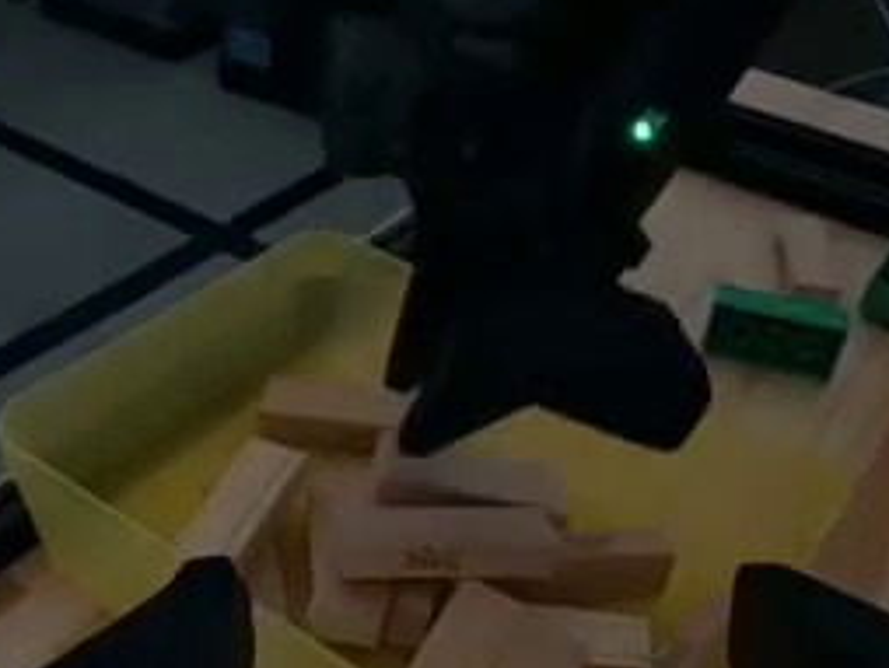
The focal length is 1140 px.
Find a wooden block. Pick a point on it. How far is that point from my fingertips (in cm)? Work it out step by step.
Where the fingertips would meet: pixel (512, 623), depth ≈ 11.0 cm
Wooden block: pixel (404, 543), depth ≈ 39.9 cm
Ahead = object depth − fingertip depth = 39.9 − 11.0 = 28.9 cm
Right of the fingertips ≈ -1.1 cm
Down from the fingertips ≈ 2.2 cm
Straight-line distance = √(ahead² + right² + down²) = √(28.9² + (-1.1)² + 2.2²) = 29.0 cm
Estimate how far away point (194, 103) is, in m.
2.740
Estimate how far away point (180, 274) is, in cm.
216.9
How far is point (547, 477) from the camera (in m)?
0.444
